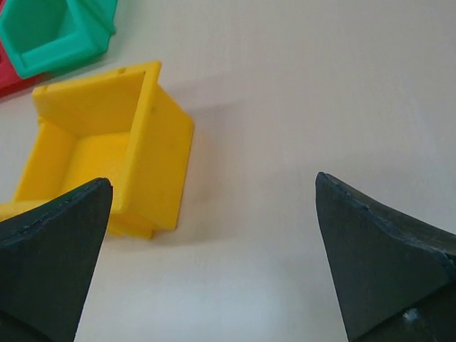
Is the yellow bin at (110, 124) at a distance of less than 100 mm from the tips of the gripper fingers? no
